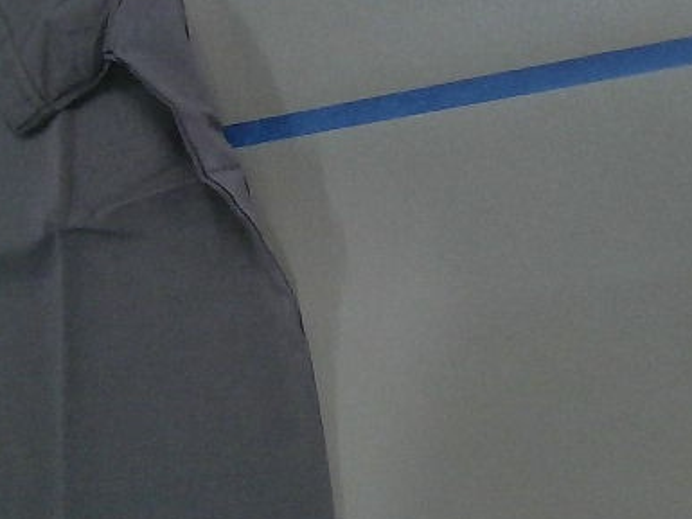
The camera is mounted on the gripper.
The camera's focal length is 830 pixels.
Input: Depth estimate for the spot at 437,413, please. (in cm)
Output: roughly 31.7 cm
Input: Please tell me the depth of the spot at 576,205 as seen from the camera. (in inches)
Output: roughly 11.9 in
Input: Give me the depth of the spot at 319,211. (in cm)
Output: roughly 32.9 cm
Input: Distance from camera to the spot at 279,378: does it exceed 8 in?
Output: yep
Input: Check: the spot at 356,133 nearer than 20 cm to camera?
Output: nope
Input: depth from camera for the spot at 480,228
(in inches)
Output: roughly 12.3 in
